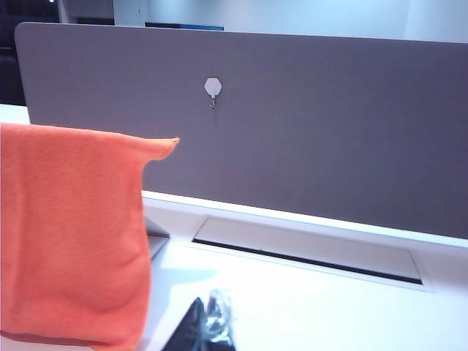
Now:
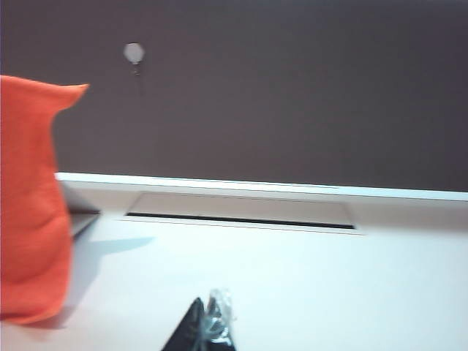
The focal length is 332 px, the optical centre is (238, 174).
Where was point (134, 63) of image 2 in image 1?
[212, 96]
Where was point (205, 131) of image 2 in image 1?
[271, 164]
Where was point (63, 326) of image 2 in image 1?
out of view
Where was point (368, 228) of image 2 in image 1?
[437, 285]
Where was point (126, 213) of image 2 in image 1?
[192, 239]
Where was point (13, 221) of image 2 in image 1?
[105, 259]
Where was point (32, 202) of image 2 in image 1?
[122, 242]
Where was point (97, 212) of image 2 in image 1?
[168, 236]
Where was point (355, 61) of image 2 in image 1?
[437, 107]
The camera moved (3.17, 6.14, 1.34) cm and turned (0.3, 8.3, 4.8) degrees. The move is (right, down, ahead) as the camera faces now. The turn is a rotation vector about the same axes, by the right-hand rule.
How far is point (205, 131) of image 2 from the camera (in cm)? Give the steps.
Match in image 1: (271, 164)
Lens distortion: small
Without the rotation = (271, 164) rotated by (-0.3, -8.3, -4.8) degrees = (222, 165)
Parallax in y = 165 − 131 = 34 px
Pixels from centre = 165 − 174 = -9 px
Depth = (focal length × move down − pixels from centre × move ahead) / parallax = (332 × 6.14 − (-9) × 1.34) / 34 = (2038.48 − (-12.06)) / 34 = 2050.54 / 34 = 60.3 cm
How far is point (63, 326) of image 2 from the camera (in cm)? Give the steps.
Match in image 1: out of view, so can't triangulate
Depth ≈ 32.6 cm
